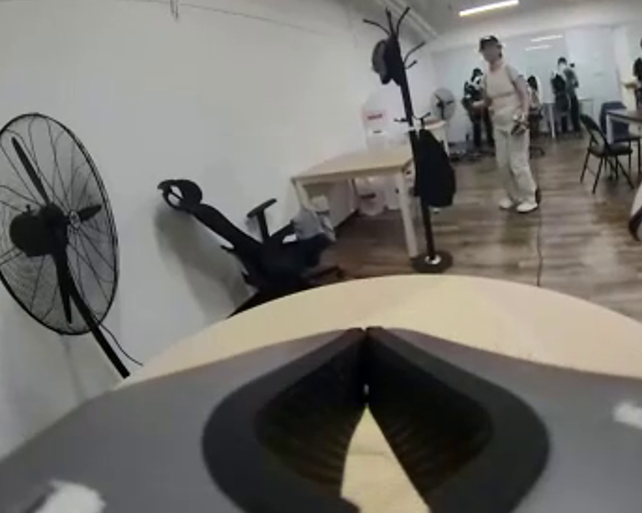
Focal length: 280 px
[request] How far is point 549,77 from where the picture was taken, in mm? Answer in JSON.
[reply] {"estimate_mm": 3620}
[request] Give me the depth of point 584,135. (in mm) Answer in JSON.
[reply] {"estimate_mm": 3485}
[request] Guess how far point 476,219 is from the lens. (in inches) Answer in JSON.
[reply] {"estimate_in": 91.5}
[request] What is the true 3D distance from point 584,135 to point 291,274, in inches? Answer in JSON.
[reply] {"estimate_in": 225.7}
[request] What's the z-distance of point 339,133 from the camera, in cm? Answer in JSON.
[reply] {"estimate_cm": 283.3}
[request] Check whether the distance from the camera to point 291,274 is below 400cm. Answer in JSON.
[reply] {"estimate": true}
